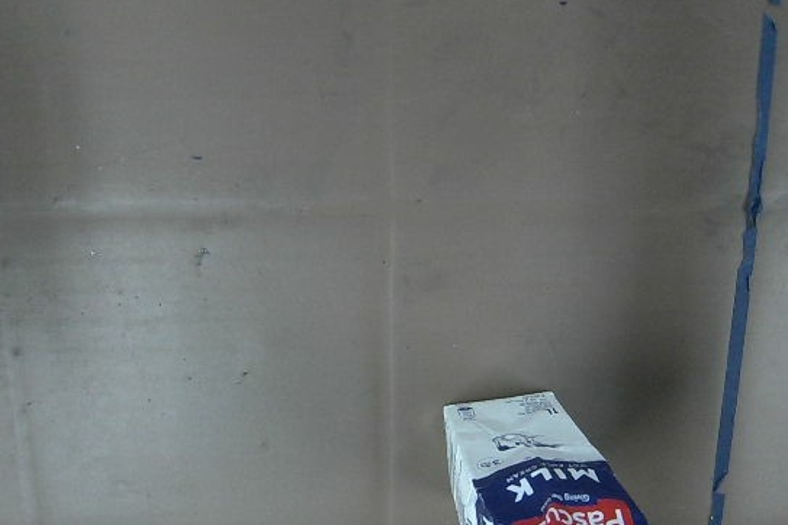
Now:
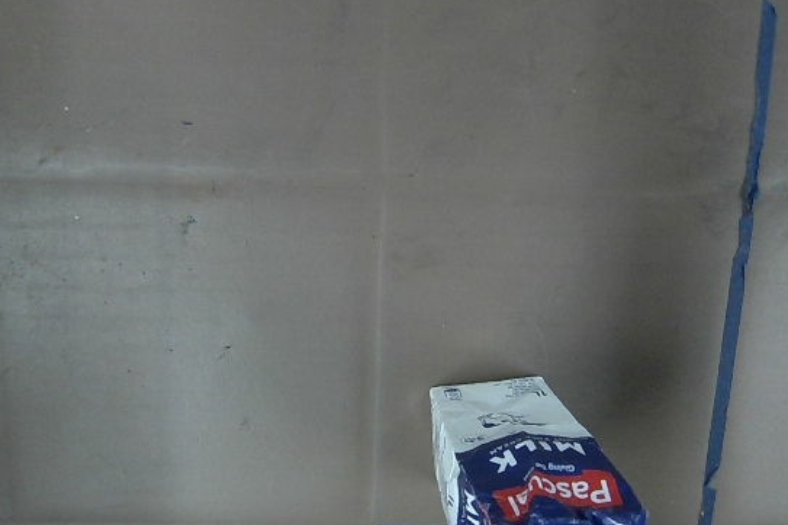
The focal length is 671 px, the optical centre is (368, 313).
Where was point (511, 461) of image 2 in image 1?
[528, 490]
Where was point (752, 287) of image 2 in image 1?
[757, 298]
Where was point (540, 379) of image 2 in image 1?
[551, 394]
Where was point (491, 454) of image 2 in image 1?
[507, 482]
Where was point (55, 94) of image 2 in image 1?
[67, 134]
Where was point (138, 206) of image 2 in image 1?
[152, 240]
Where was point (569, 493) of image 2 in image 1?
[585, 524]
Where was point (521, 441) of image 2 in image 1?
[537, 469]
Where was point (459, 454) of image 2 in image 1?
[476, 481]
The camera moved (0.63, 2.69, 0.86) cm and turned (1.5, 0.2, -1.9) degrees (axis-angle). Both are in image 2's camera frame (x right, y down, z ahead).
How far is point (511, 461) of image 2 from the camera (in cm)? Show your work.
Same point in image 1: (528, 490)
Lens distortion: small
With the camera's turn undone = (528, 490) rotated by (-1.5, -0.2, 1.9) degrees = (520, 514)
Disparity in y = 514 - 461 = 53 px
Pixels from centre = 514 - 313 = 201 px
Depth = (focal length · move down - pixels from centre · move ahead) / disparity = (671 · 2.69 - 201 · 0.86) / 53 = (1804.99 - 172.86) / 53 = 1632.13 / 53 = 30.8 cm
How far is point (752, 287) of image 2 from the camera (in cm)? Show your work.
Same point in image 1: (757, 298)
Lens distortion: small
With the camera's turn undone = (757, 298) rotated by (-1.5, -0.2, 1.9) degrees = (754, 328)
Disparity in y = 328 - 287 = 41 px
Pixels from centre = 328 - 313 = 15 px
Depth = (focal length · move down - pixels from centre · move ahead) / disparity = (671 · 2.69 - 15 · 0.86) / 41 = (1804.99 - 12.9) / 41 = 1792.09 / 41 = 43.7 cm
